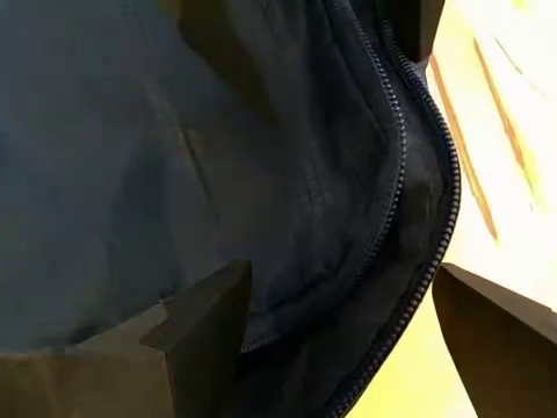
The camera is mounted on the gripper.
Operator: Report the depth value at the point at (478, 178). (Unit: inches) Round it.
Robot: 8 inches from the camera.
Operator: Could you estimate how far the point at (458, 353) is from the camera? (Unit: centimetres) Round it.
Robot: That's 9 centimetres.
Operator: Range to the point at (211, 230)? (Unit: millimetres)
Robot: Somewhere near 183 millimetres.
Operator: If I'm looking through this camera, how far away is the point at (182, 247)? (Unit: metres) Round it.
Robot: It's 0.18 metres away.
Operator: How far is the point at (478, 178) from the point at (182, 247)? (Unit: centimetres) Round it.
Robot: Looks like 16 centimetres.
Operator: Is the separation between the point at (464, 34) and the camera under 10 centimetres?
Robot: Nope.
